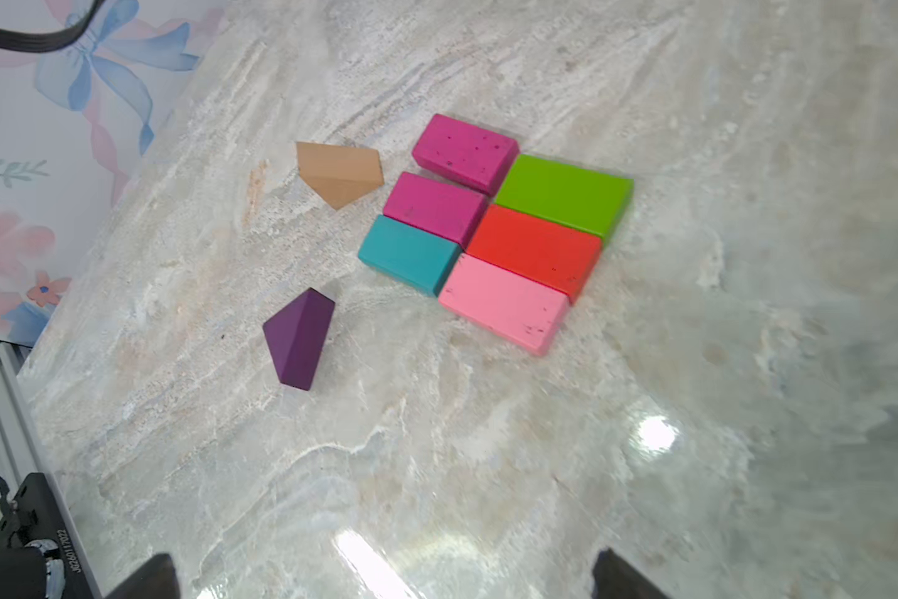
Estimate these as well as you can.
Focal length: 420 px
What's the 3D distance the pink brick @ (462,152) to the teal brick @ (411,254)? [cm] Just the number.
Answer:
6.4
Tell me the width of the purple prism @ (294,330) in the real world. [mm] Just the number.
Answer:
39
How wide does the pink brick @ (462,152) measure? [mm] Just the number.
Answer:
33
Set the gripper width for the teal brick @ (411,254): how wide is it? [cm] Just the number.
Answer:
3.0
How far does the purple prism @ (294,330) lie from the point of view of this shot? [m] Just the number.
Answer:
0.257
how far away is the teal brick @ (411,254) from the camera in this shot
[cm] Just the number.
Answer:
24.9
